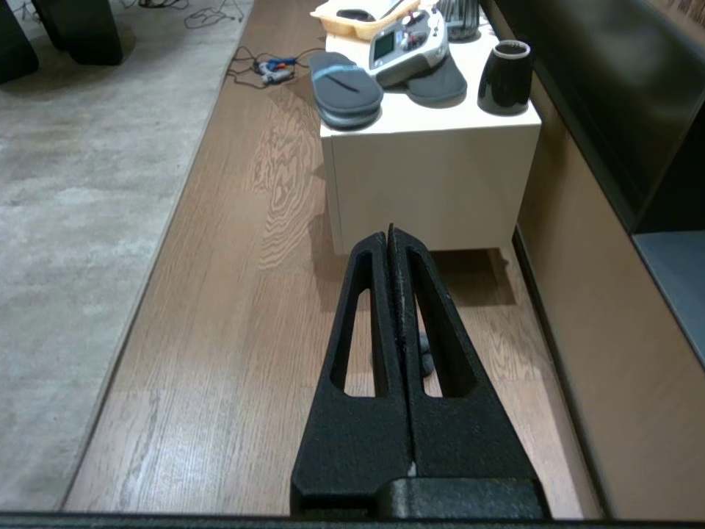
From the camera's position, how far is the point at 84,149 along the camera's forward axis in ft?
5.070

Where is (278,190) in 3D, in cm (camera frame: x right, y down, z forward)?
(-21.6, -21.5, 135.9)

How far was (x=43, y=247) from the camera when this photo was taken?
4.053ft

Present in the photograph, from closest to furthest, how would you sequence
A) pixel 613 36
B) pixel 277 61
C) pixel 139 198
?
pixel 613 36 < pixel 139 198 < pixel 277 61

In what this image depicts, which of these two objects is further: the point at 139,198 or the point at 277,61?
the point at 277,61

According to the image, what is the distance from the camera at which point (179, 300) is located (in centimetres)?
109.8

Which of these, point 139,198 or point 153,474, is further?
point 139,198

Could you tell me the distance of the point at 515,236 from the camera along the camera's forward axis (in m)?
1.156

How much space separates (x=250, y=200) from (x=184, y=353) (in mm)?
503

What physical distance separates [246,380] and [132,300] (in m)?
0.372

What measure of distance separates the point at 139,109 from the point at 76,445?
4.122 feet

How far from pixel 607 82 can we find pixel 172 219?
106.8 cm

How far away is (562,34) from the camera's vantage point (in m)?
0.899

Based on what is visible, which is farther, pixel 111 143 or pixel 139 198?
pixel 111 143

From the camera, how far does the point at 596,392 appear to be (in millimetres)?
774

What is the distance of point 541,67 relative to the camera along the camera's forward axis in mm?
955

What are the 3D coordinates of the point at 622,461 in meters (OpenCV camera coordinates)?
(0.400, 0.293, 0.698)

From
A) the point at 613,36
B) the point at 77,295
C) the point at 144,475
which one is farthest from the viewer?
the point at 77,295

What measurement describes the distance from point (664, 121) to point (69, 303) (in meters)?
1.220

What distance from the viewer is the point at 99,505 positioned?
822mm

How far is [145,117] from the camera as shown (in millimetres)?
1667

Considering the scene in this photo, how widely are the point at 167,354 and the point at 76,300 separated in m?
0.300

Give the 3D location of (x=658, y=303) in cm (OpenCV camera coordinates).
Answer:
(39.1, 5.0, 60.3)
